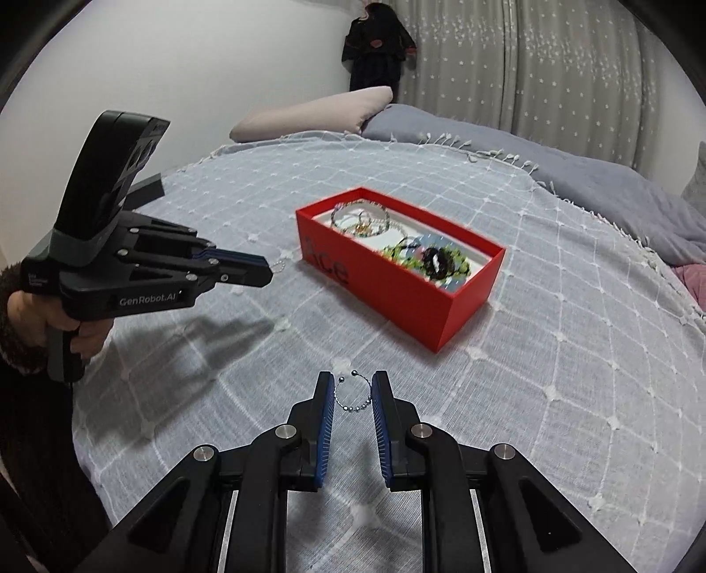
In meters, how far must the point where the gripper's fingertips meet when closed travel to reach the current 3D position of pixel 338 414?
0.046

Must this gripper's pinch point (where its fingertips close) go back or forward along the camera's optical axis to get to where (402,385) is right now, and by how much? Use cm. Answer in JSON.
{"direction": "forward", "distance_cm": 4.8}

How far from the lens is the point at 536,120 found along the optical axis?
4.449 ft

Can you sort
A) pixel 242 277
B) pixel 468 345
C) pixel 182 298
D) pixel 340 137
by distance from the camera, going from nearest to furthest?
pixel 182 298 → pixel 242 277 → pixel 468 345 → pixel 340 137

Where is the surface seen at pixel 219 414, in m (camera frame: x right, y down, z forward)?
(-0.091, 0.070, 0.160)

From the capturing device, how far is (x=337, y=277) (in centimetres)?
25.3

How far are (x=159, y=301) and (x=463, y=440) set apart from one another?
0.629ft

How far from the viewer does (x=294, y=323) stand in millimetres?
220

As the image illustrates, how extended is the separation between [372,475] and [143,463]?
0.155m

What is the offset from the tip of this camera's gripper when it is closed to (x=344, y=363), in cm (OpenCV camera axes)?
(-0.8, 0.1, 6.2)

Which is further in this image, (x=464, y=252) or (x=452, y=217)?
(x=452, y=217)

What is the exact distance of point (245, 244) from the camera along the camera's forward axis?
1.024ft

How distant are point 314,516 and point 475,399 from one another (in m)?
0.126

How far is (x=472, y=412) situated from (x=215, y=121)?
5.927 ft

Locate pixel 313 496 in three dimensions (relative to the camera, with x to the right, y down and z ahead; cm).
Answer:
(-2.3, 10.3, 12.5)

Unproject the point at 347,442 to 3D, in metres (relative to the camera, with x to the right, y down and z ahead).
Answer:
(-0.004, 0.079, 0.150)

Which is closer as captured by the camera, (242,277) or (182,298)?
(182,298)

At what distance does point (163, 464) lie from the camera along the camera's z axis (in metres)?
0.126

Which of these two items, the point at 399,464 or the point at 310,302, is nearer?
the point at 399,464

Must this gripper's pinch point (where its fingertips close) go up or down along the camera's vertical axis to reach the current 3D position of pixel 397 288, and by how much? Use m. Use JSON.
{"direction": "up", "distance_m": 0.053}

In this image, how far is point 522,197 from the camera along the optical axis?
478 millimetres

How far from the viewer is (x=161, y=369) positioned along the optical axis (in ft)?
0.596

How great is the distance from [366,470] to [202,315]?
7.65 inches

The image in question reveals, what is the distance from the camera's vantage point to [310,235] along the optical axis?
0.825 ft

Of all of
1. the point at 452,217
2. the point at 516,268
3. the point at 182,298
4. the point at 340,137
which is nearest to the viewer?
the point at 182,298

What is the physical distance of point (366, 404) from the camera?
16.9 cm

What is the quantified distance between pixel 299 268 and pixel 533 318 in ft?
0.785
